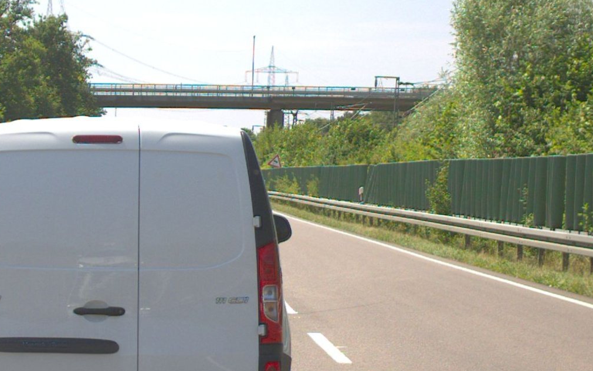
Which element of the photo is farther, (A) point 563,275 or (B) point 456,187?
(B) point 456,187

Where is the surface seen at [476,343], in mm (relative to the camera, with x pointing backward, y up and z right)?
(-18554, -1435, 1651)

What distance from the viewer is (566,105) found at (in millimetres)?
49516

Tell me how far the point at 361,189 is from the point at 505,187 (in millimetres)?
27899

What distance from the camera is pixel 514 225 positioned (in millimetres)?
36612

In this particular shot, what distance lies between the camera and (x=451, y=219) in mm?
45028

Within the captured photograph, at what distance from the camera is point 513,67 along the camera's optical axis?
51.3m

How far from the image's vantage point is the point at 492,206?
136ft

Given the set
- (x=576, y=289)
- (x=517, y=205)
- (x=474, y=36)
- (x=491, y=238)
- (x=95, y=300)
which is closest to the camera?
(x=95, y=300)

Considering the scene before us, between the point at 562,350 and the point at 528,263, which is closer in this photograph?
the point at 562,350

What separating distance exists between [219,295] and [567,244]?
23.6 metres

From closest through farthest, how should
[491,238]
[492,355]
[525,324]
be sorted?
1. [492,355]
2. [525,324]
3. [491,238]

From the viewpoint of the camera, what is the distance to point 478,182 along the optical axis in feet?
143

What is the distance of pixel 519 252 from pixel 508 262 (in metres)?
4.05

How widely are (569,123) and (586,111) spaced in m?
3.14

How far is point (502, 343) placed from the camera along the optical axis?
18.6 meters

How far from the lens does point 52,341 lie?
9080mm

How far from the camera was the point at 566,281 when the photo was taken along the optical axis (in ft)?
95.2

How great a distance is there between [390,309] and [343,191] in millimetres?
52993

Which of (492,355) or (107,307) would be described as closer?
(107,307)

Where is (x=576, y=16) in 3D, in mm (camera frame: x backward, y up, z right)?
(-51616, 4276, 7136)

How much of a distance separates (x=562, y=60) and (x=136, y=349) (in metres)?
42.6

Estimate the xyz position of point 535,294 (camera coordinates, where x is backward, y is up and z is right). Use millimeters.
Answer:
(-26450, -1415, 3122)
